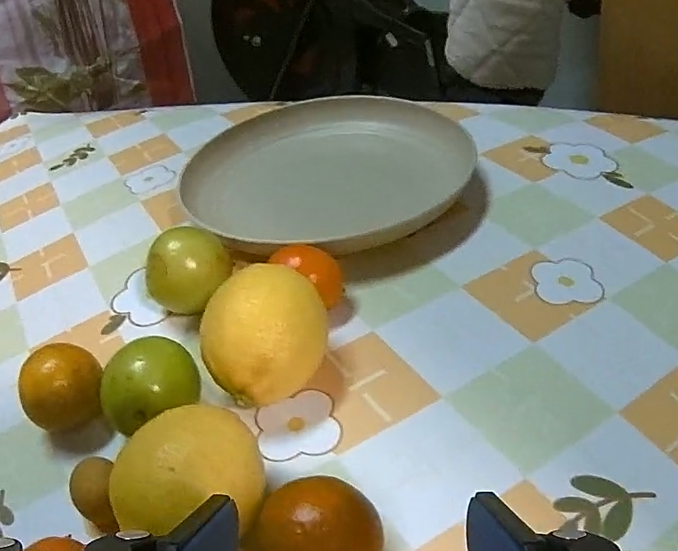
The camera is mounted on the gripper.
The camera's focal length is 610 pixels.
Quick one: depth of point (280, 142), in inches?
18.1 in.
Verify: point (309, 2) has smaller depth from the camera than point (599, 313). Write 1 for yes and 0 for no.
0
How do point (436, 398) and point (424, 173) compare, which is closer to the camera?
Point (436, 398).
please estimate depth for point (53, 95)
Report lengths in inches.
40.6 in.
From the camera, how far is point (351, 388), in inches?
11.1 in.
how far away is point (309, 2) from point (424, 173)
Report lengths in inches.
37.7 in.
